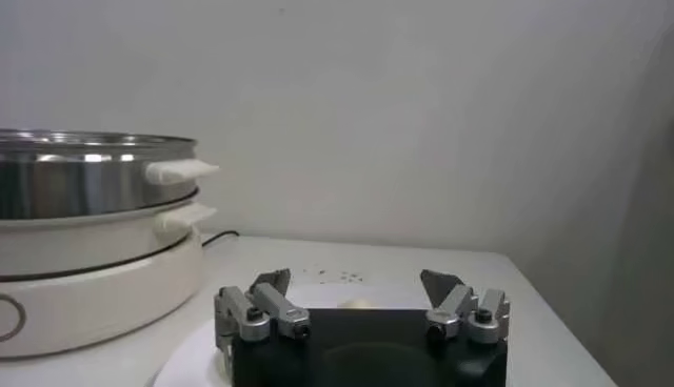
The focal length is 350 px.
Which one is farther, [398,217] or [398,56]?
[398,217]

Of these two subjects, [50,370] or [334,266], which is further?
[334,266]

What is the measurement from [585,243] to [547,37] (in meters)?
0.410

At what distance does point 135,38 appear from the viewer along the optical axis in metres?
0.671

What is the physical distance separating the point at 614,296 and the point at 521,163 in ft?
1.150

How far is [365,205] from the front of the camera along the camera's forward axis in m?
0.706

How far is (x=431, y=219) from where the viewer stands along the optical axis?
27.74 inches

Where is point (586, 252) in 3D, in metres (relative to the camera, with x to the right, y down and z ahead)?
(0.501, 0.118, 0.698)

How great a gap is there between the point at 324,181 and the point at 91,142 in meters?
0.399

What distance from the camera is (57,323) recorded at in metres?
0.344

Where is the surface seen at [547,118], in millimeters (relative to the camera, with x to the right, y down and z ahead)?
(389, -145, 646)

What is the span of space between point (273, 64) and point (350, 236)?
1.237 ft

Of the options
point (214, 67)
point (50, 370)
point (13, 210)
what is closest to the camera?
point (13, 210)

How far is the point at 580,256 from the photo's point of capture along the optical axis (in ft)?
2.299

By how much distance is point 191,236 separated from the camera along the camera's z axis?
0.470 m

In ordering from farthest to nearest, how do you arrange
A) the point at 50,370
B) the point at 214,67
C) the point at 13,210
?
1. the point at 214,67
2. the point at 50,370
3. the point at 13,210

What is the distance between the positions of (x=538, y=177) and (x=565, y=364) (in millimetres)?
402

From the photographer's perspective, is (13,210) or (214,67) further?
(214,67)

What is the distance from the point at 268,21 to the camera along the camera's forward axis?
2.162 feet

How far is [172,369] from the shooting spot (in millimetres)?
323

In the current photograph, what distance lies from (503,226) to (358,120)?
364mm

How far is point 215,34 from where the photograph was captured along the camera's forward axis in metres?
0.666

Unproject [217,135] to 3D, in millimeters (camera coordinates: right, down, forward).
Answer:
(-257, -124, 715)
